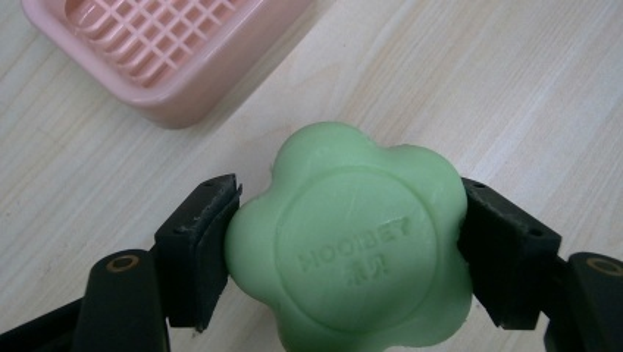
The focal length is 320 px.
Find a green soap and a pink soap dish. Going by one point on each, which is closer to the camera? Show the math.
Green soap: at (343, 254), depth ~ 7.5 cm
Pink soap dish: at (168, 50), depth ~ 15.1 cm
Compare the depths: 7.5 < 15.1
Closer to the camera: green soap
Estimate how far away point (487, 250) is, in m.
0.078
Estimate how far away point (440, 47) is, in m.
0.170
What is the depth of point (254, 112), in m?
0.164
